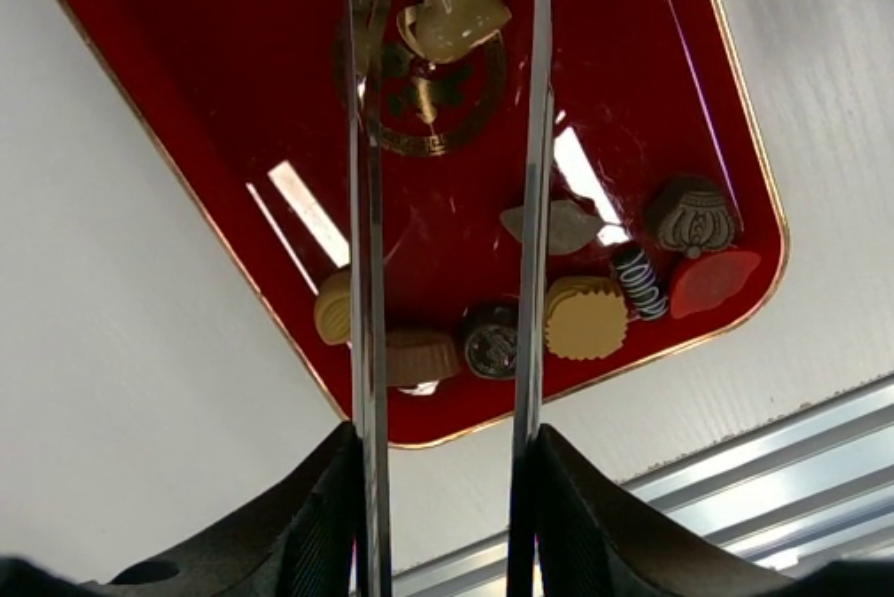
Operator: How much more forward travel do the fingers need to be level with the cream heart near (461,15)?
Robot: About 12.6 cm.
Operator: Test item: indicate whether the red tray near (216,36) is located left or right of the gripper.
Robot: Left.
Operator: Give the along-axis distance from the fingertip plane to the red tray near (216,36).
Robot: About 13.5 cm.
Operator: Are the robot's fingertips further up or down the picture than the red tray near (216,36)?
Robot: Down.
